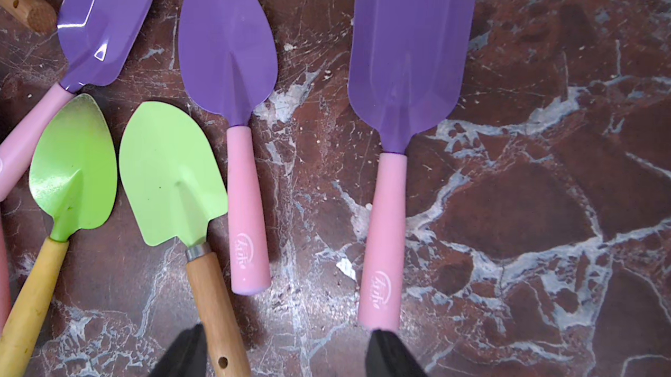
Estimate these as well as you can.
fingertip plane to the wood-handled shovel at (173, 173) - 167mm
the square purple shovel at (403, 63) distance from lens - 227mm
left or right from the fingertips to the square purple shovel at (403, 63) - right
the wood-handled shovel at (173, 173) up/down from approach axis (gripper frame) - down by 52mm
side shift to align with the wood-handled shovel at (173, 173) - left by 86mm
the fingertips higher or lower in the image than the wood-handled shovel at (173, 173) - lower
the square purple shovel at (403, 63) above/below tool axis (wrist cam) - up by 28mm
